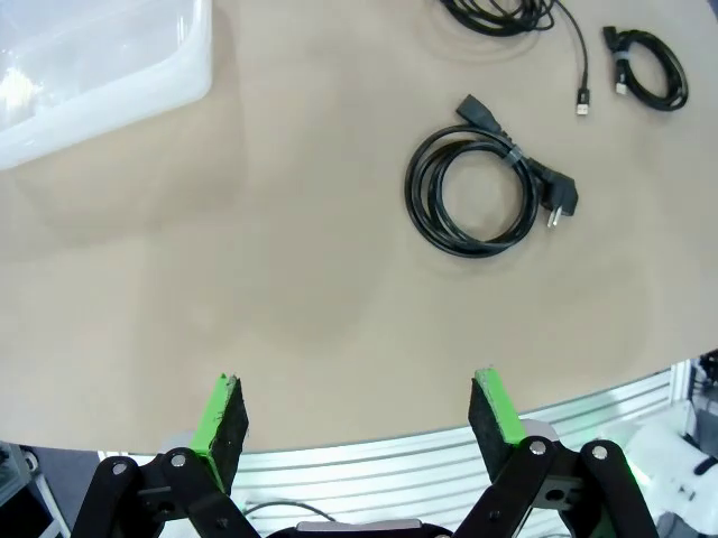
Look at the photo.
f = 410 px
What's the camera depth reading for the spot at pixel (466, 231)?
0.380 meters
From where this photo was taken, how far away is the spot at pixel (467, 124)?
0.364 meters
The spot at pixel (609, 89) is how far from the spot at pixel (355, 370)?
0.439 meters
closest to cam between the spot at pixel (689, 393) and the spot at pixel (355, 370)?
the spot at pixel (355, 370)
how far away is the spot at pixel (244, 485) from the camera in this shot
0.530 meters
